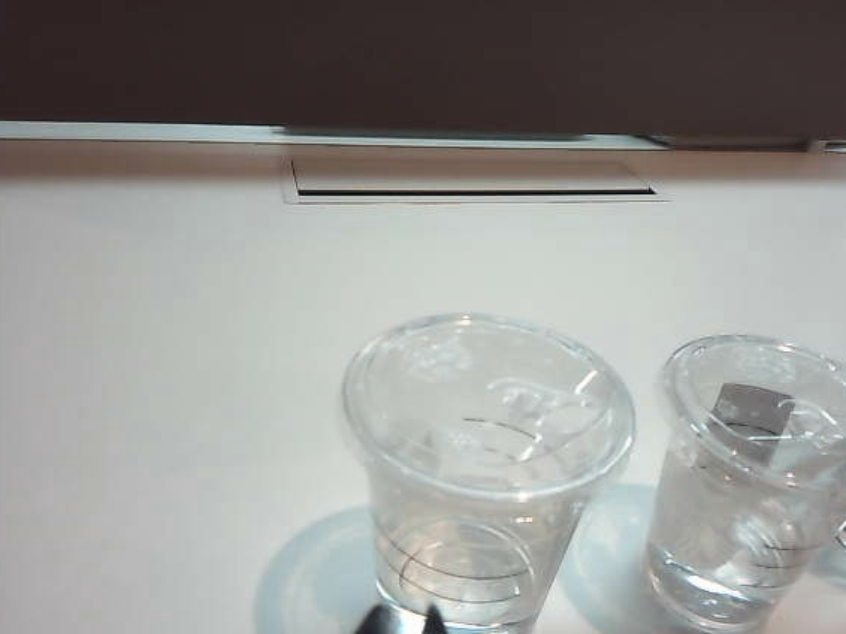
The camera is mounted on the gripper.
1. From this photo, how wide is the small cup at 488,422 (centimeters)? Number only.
8.7
